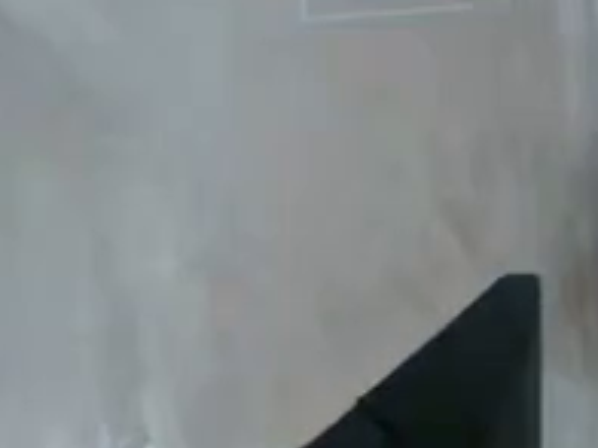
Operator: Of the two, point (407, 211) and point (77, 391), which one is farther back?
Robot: point (77, 391)
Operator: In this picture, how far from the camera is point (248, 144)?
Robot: 126 millimeters
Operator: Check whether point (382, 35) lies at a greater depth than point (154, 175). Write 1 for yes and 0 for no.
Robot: 0
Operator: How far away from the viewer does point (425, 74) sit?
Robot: 109 millimeters
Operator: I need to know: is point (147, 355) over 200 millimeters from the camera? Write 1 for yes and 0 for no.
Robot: 0
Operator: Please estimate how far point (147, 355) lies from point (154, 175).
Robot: 26 millimeters
